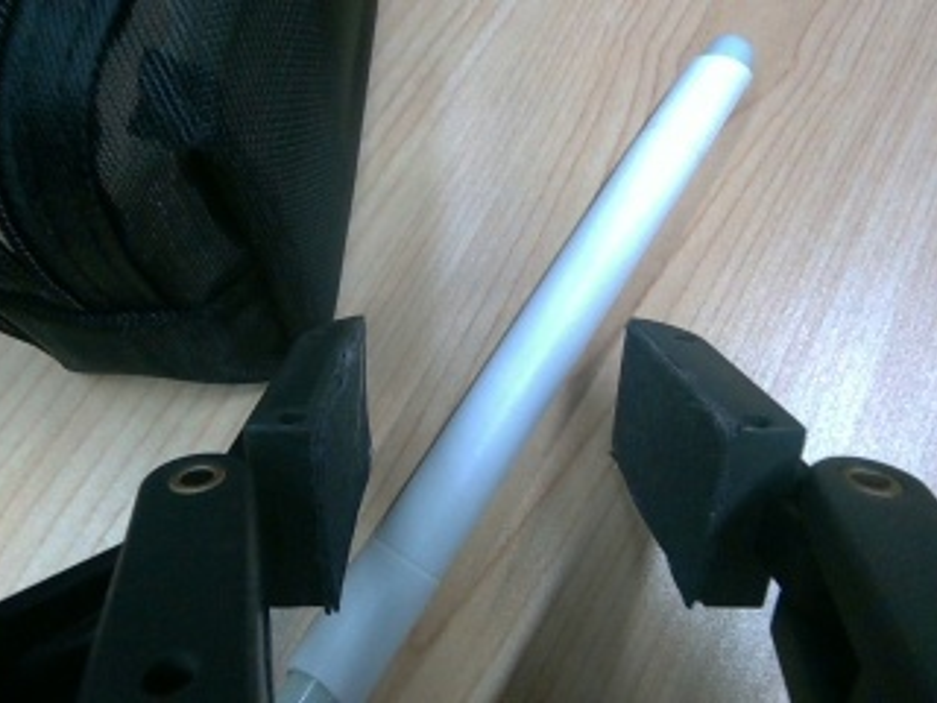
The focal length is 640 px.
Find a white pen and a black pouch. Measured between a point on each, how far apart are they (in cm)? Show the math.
White pen: pixel (396, 572), depth ≈ 10.2 cm
Black pouch: pixel (89, 153), depth ≈ 6.8 cm
Gap across the image ≈ 6.5 cm
Depth gap = 10.2 - 6.8 = 3.4 cm
Distance = √(gap across the image² + depth gap²) = √(6.5² + 3.4²) = 7.3 cm
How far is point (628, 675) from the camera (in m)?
0.099
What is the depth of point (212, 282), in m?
0.087
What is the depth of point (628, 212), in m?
0.120
